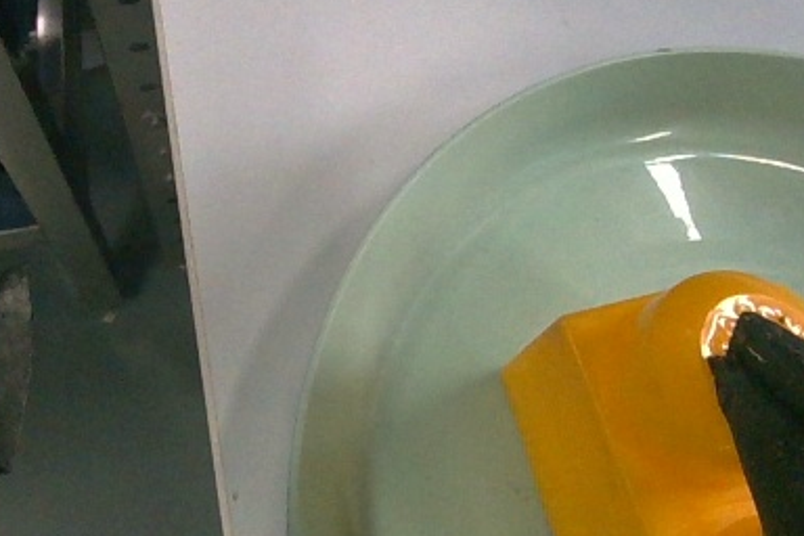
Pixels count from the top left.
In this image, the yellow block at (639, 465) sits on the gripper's right.
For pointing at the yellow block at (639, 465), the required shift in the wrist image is down.
